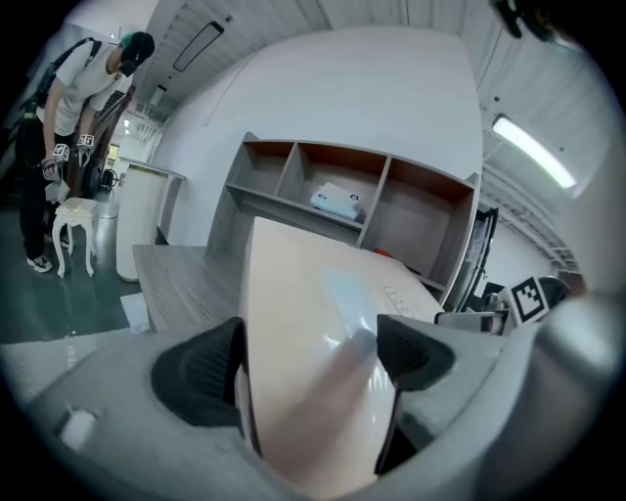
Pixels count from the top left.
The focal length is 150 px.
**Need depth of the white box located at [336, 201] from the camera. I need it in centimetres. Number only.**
40.3

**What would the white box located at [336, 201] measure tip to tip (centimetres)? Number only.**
13.5

